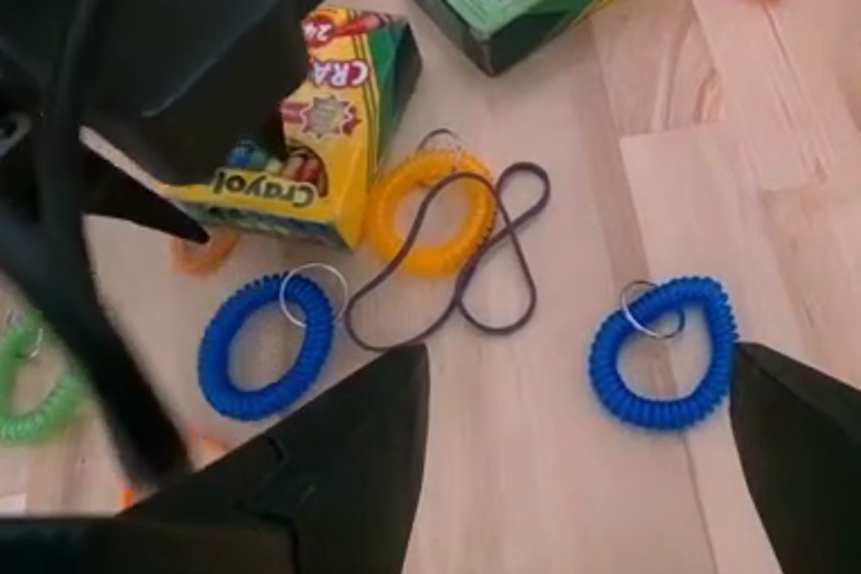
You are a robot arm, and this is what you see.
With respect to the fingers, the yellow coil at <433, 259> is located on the left.
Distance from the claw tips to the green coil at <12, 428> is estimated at twenty-five centimetres.
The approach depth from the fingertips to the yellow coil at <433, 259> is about sixteen centimetres.
